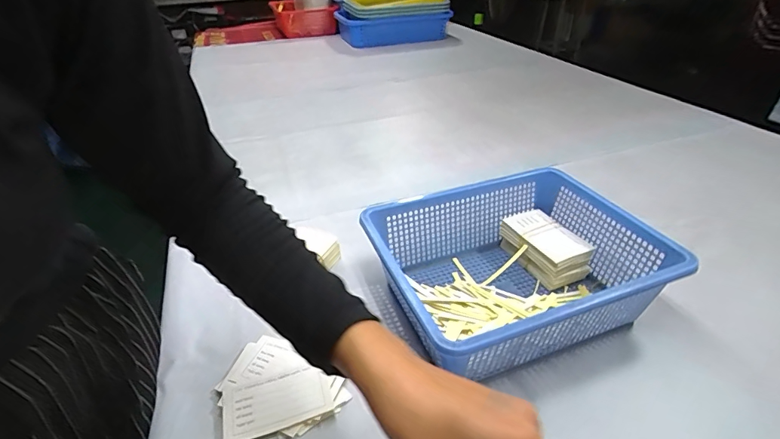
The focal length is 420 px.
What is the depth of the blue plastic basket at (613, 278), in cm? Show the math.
Edges: (427, 354), (691, 253)
Physical span ≈ 33.3 cm
Span in pixels = √((691 - 427)² + (354 - 253)²) = 283 px
Distance from the camera = focal length × physical span / span in pixels = 420 × 33.3 / 283 = 49.4 cm
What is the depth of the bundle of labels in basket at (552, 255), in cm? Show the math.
Edges: (512, 214), (582, 279)
Physical span ≈ 12.8 cm
Span in pixels = √((582 - 512)² + (279 - 214)²) = 96 px
Distance from the camera = focal length × physical span / span in pixels = 420 × 12.8 / 96 = 56.0 cm
